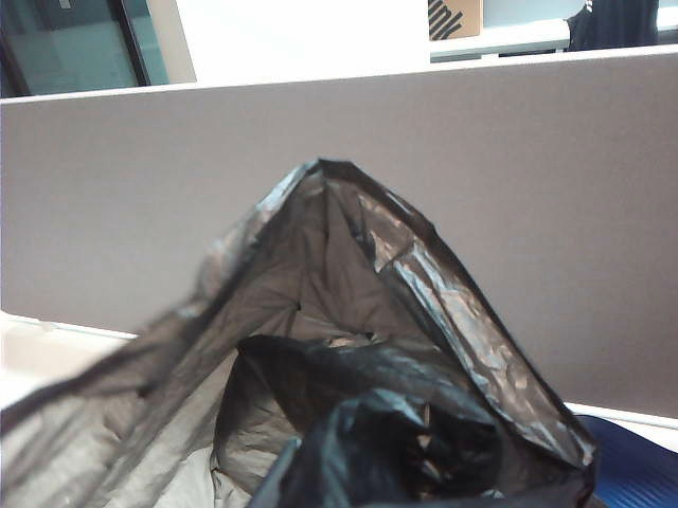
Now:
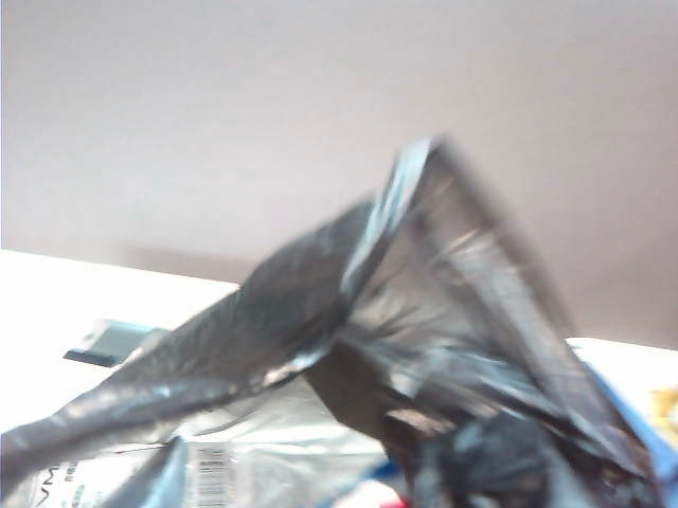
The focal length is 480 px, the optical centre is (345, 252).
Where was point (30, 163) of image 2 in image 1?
[129, 246]
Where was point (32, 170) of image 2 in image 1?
[130, 253]
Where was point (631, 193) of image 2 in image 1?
out of view
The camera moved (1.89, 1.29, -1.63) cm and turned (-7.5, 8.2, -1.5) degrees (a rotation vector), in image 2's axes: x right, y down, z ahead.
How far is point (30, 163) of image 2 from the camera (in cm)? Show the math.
Match in image 1: (129, 246)
Lens distortion: small
Corrected for the turn = (129, 246) rotated by (7.5, -8.2, 1.5) degrees = (38, 172)
Parallax in y = 172 - 163 = 9 px, too small to triangulate
Depth by eye ≈ 55.5 cm
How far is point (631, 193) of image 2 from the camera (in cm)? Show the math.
Match in image 1: out of view, so can't triangulate
Depth by eye ≈ 40.5 cm
